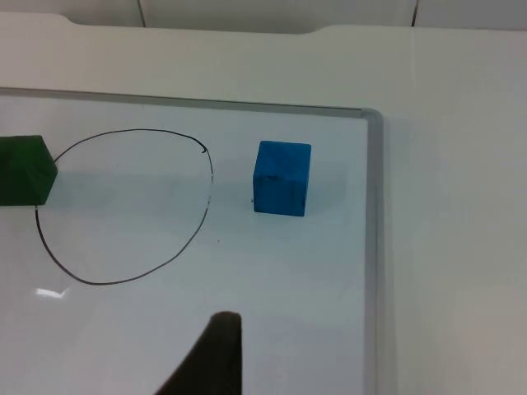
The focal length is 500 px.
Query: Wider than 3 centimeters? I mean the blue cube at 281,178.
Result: Yes.
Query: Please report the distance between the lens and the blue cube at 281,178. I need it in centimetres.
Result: 44.1
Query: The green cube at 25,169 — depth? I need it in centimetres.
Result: 46.3
